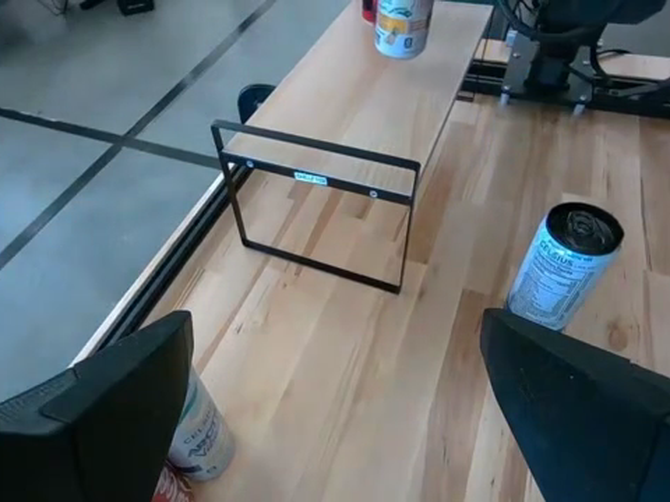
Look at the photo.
**At what distance from the camera does the surface at (3,39) appear, in mm?**
2971 mm

**How far away from the viewer does the surface at (127,419) sit, in mm?**
72 mm

**Which is farther away in this picture, the surface at (306,207) or the surface at (314,113)?**
the surface at (306,207)

**Measured from the camera, is the surface at (161,219) farther than the surface at (265,459)? (Y/N)**
Y

**The surface at (136,130) is how far from the camera, in mm?**
2232 mm

**What is the direct line distance between the surface at (3,39) and the surface at (306,207), in mm?**
3591 mm

**What's the straight distance from the surface at (127,419) over to the surface at (136,130), in mm?**
2460 mm

